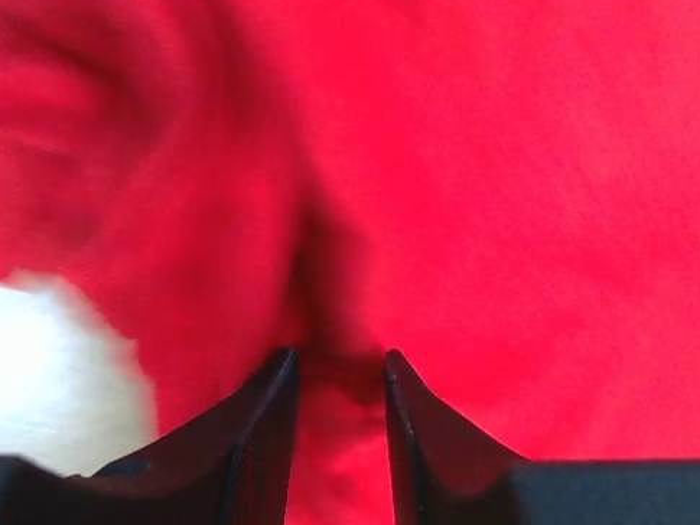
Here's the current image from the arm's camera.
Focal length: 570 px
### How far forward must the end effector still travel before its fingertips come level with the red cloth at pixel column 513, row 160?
4.3 cm

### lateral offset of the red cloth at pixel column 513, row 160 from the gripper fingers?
4.7 cm right

